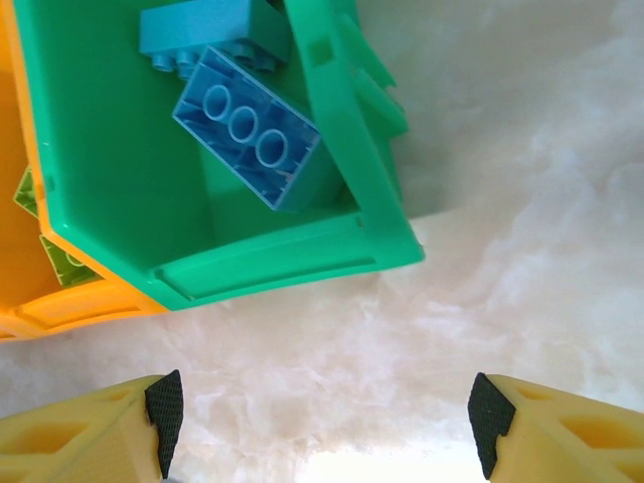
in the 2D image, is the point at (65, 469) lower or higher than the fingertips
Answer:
The point at (65, 469) is lower in the 2D image.
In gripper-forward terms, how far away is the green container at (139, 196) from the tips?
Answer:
Around 3.7 inches forward.
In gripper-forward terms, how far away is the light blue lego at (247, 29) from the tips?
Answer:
Around 4.4 inches forward.
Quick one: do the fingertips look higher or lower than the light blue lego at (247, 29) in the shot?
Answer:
In the shot, the fingertips appear lower than the light blue lego at (247, 29).
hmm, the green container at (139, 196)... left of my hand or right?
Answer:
Left!
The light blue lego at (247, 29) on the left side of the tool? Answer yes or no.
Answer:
yes
